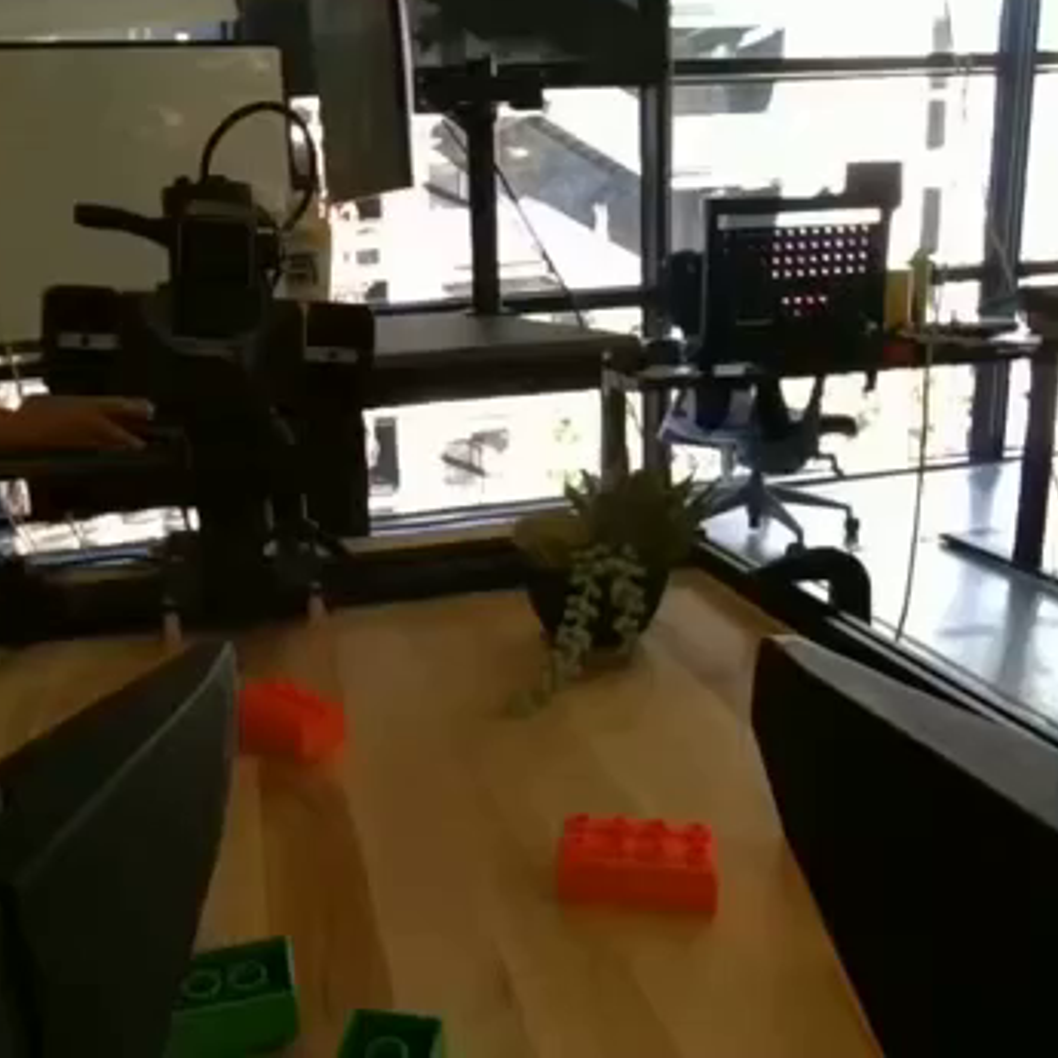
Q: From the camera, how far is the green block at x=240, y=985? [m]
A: 0.343 metres
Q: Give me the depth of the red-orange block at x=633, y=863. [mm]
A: 401 millimetres
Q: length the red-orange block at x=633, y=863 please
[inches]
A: 2.5 inches
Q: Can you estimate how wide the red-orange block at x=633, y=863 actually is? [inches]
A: 1.3 inches
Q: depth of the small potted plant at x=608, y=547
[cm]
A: 63.5 centimetres
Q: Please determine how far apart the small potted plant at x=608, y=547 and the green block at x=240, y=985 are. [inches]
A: 14.7 inches
